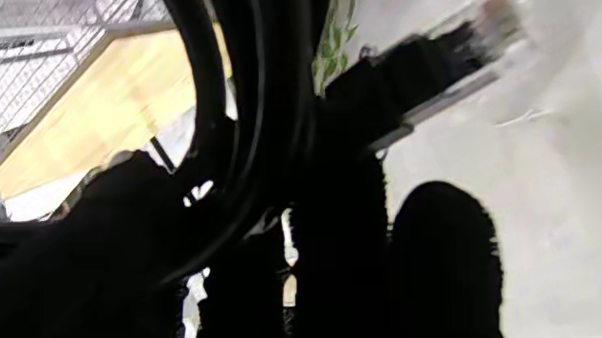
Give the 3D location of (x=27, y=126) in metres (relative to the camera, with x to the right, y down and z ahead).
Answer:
(-0.213, -0.033, 0.394)

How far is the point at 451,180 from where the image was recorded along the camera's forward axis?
702mm

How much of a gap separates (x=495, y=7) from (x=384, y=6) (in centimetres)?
16.5

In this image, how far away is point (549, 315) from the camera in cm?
62.1

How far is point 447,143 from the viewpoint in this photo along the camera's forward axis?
69.7 centimetres

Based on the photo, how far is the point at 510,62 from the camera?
1.982 ft

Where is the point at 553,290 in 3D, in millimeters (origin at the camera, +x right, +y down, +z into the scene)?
(284, 140, 611)

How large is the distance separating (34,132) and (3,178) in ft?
0.392

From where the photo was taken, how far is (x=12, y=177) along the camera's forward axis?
19.95 inches

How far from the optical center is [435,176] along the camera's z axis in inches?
28.46

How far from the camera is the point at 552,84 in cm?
57.1

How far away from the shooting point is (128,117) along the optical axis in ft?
1.740

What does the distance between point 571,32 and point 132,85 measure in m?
0.414

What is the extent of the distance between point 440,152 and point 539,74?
0.535 feet

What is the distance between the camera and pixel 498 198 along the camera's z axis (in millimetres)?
649

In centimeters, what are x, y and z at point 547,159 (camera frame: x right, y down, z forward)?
(25.8, -0.7, 58.9)

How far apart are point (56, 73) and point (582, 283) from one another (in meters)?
0.728
